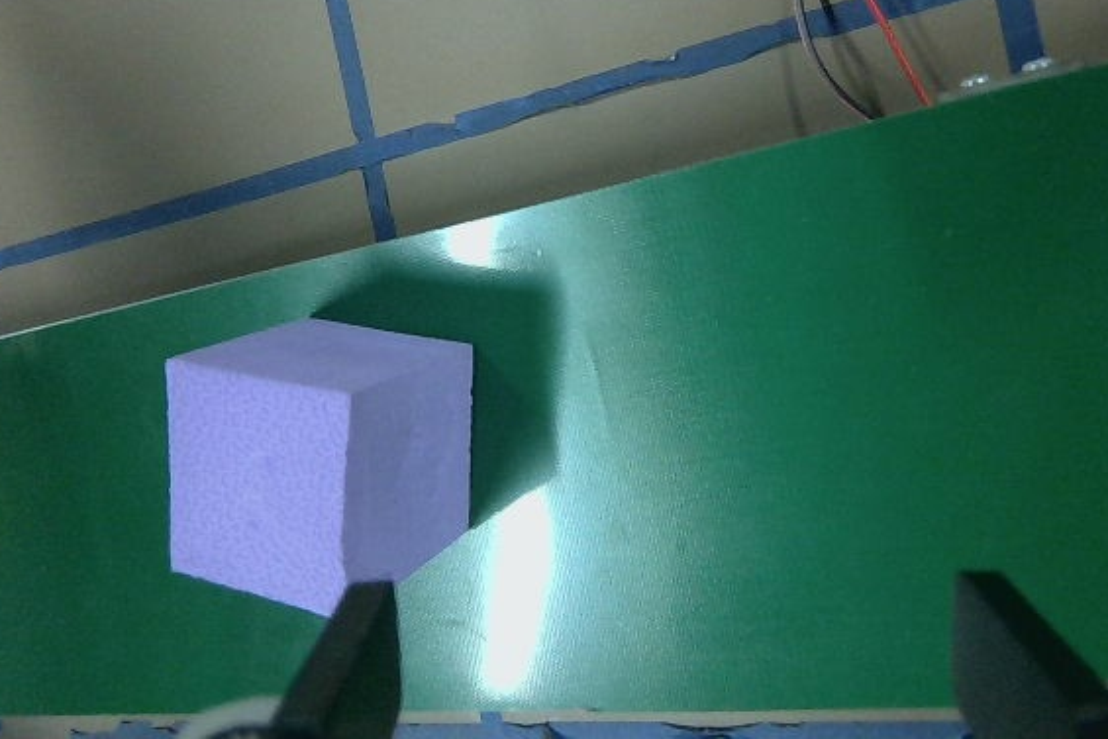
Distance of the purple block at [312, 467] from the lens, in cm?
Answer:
23.1 cm.
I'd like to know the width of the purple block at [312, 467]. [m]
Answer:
0.084 m.
